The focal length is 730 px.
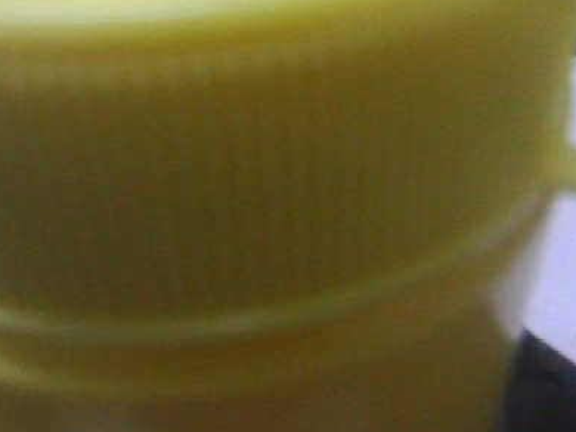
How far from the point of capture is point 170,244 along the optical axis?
12.7 centimetres

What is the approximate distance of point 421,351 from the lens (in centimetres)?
12.8

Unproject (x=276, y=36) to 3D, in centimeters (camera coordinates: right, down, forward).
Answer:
(-0.2, -3.5, 14.1)

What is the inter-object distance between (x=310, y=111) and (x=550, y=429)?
0.224 ft

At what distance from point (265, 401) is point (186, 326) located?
2.6 cm

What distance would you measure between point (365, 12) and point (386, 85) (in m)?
0.017

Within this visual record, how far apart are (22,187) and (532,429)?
0.092 m

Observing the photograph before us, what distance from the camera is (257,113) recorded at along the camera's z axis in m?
0.133

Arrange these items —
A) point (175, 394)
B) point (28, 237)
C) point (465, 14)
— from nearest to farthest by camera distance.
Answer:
1. point (175, 394)
2. point (28, 237)
3. point (465, 14)

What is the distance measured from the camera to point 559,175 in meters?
0.294

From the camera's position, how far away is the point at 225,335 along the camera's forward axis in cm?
12.7

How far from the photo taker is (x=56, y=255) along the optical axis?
0.422 ft

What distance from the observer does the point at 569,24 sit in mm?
227

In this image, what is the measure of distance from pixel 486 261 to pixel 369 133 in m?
0.043

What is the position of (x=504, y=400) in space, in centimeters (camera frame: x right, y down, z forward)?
(3.1, 2.7, 11.0)

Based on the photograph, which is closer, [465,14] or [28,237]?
[28,237]

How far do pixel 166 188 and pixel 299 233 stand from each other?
0.026m

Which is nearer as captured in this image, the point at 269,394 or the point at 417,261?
the point at 269,394

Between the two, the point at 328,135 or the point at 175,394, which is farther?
the point at 328,135

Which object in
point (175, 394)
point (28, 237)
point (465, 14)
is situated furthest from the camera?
point (465, 14)

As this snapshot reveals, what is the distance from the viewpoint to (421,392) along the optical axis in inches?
4.76

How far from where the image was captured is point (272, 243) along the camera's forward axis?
0.432 ft

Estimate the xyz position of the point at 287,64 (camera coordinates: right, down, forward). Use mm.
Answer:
(0, -29, 138)
